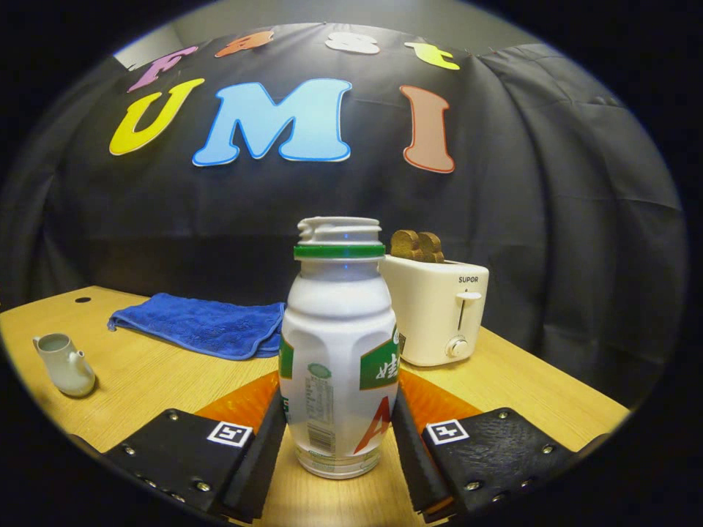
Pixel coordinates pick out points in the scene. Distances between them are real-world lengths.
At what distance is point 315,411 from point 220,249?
0.451m

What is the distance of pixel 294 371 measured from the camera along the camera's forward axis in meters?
0.088

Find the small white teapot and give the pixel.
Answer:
(63, 364)

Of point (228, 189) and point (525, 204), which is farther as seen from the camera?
point (525, 204)

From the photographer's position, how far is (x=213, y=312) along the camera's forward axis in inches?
14.75

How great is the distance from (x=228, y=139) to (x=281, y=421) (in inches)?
21.97

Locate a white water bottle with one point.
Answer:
[339,345]

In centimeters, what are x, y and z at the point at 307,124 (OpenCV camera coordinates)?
(-9.1, -34.9, 42.1)

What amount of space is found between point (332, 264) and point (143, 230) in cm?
58.9

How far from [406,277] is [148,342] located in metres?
0.425

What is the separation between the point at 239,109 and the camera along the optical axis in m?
0.386

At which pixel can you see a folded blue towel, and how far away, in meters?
[199, 332], 0.284 meters

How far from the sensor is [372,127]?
452mm

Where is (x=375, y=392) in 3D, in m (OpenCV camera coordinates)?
(0.011, 0.064, 0.087)

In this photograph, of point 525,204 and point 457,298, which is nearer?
point 457,298

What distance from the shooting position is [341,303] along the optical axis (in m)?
0.086

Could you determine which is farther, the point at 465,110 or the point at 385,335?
the point at 465,110

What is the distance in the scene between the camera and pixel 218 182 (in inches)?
16.15

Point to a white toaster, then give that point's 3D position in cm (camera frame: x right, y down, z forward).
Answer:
(442, 311), at (11.8, 6.9, 27.8)

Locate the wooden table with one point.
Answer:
(160, 380)

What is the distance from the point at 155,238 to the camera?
403 mm

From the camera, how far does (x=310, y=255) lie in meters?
0.089
